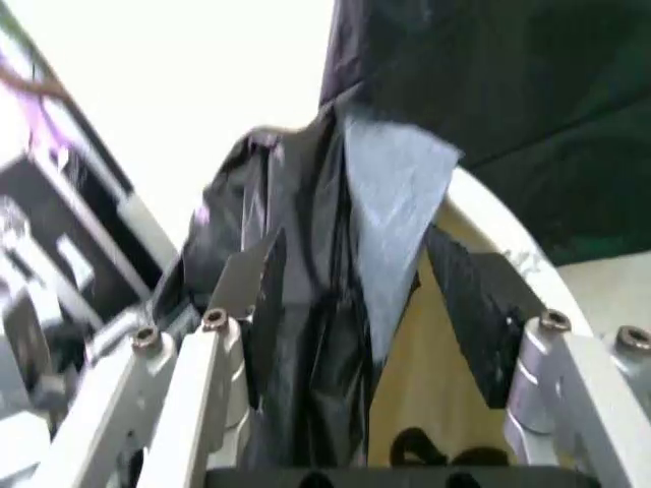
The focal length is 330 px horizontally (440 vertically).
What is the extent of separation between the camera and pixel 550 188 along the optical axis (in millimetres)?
334

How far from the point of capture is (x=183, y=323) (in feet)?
0.72

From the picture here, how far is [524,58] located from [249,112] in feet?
1.10

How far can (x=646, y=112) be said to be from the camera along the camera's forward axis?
0.28m

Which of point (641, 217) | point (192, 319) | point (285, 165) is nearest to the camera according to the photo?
point (285, 165)

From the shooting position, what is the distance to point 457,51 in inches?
12.38

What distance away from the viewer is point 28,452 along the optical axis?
0.18 meters

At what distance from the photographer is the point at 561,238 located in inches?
13.80

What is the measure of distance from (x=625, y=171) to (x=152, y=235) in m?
1.08

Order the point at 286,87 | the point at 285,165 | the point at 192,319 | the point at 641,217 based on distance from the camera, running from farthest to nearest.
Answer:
the point at 286,87 > the point at 641,217 > the point at 192,319 > the point at 285,165

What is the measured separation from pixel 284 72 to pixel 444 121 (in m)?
0.20

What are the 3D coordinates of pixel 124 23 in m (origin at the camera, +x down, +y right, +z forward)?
(-0.245, -0.287, 0.479)

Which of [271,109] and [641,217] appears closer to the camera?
[641,217]

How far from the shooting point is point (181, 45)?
46.0 cm

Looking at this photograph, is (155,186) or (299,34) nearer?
(299,34)

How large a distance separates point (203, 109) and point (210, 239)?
35.1cm

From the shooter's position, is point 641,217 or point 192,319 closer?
point 192,319

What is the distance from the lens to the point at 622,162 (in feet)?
0.98

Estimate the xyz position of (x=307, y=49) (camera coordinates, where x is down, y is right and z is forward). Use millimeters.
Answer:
(-177, -16, 393)

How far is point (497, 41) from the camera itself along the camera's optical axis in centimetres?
29.7

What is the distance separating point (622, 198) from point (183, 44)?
0.53 m

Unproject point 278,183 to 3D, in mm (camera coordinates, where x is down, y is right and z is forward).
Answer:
(-23, -21, 158)

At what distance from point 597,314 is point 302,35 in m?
0.43
